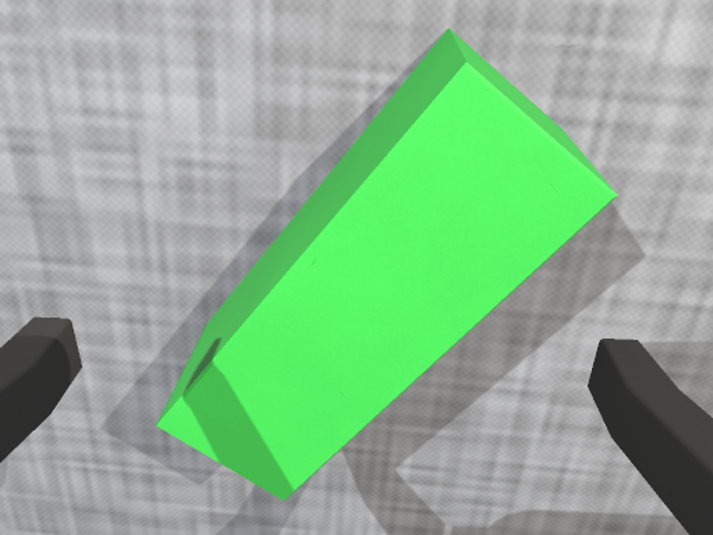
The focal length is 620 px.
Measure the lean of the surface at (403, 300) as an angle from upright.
90°.
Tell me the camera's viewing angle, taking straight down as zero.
28°.
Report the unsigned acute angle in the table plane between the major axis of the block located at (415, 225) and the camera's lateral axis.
52°.
